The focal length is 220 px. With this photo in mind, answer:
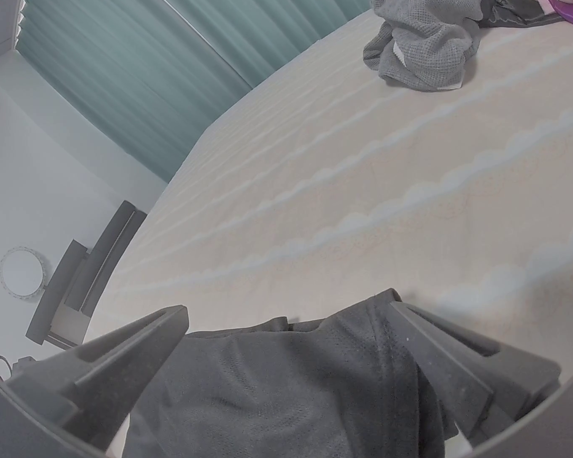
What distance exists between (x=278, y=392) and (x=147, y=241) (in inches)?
25.39

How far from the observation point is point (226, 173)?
1.438 ft

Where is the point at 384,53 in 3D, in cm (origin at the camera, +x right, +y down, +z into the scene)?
(13.6, -23.4, 22.4)

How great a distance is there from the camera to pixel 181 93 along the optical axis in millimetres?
1444

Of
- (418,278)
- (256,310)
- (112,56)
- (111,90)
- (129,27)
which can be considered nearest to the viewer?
(418,278)

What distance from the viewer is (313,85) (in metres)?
0.420

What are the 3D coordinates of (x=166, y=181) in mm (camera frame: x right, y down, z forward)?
(-1438, -540, 2366)

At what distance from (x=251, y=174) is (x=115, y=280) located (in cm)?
69.3

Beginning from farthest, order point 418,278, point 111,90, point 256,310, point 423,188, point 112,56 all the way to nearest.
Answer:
point 111,90, point 112,56, point 256,310, point 423,188, point 418,278

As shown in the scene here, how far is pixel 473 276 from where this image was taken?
0.095 meters

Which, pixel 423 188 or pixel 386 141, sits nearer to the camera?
pixel 423 188

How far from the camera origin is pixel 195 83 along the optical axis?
53.73 inches

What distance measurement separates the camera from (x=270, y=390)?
0.378ft

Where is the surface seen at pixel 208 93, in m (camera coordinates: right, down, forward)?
(-0.603, -1.036, 1.428)

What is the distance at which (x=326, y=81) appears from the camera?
0.385m

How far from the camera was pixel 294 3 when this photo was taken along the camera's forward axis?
2.820 ft

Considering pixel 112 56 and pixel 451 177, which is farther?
pixel 112 56

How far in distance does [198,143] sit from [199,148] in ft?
0.668

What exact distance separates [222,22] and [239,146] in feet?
4.019

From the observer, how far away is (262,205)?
0.272m

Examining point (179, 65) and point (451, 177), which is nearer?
point (451, 177)

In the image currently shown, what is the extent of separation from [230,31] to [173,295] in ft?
5.057

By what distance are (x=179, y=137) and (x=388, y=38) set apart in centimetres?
206.7
